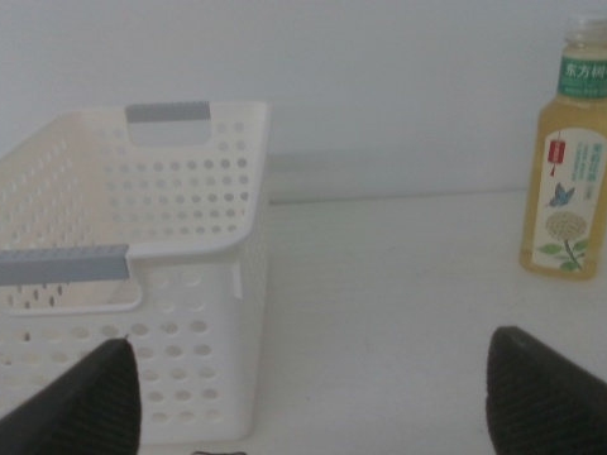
Please estimate how far the bottle @ x=582, y=119 lies ahead of the gripper tips along its pointing axis. Answer in cm. Round it. Leave out the unit.
Answer:
31
For alignment with the bottle @ x=582, y=119, is a left correction of the hand required?
Answer:
no
